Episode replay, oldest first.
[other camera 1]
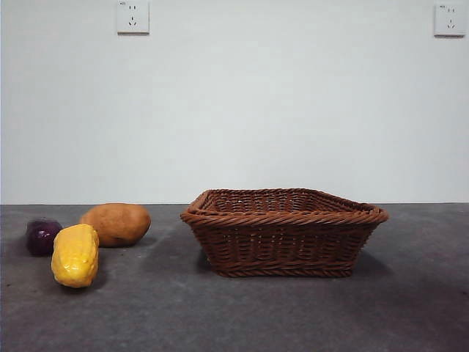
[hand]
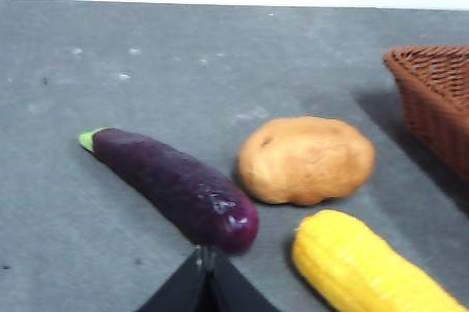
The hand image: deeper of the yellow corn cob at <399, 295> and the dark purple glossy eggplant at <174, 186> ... The dark purple glossy eggplant
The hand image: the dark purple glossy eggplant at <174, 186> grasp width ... 4 centimetres
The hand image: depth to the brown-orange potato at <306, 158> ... 31 centimetres
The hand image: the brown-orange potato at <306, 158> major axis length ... 10 centimetres
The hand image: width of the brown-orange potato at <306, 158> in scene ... 6 centimetres
